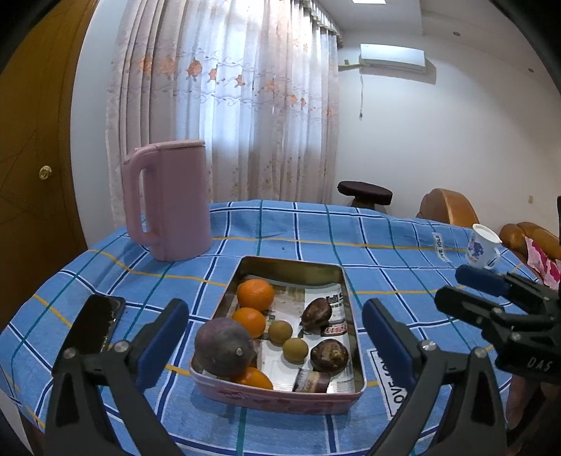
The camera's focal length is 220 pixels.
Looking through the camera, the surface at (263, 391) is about 13.2 cm away.
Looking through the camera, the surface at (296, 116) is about 160.8 cm away.
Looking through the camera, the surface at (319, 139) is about 200.2 cm away.
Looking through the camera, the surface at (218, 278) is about 32.7 cm away.
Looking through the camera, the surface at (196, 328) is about 23.2 cm away.
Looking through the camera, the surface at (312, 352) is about 19.7 cm away.
